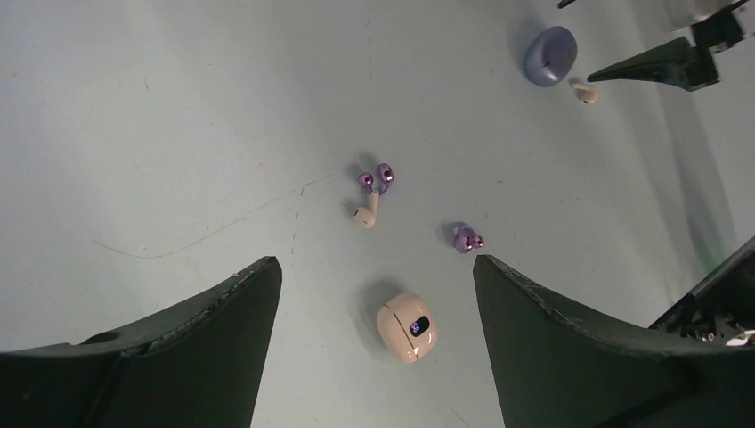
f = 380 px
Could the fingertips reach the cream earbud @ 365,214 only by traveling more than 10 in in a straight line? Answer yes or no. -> No.
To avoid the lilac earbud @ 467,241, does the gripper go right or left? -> Left.
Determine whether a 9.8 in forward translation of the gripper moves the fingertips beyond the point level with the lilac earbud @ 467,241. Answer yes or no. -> Yes.
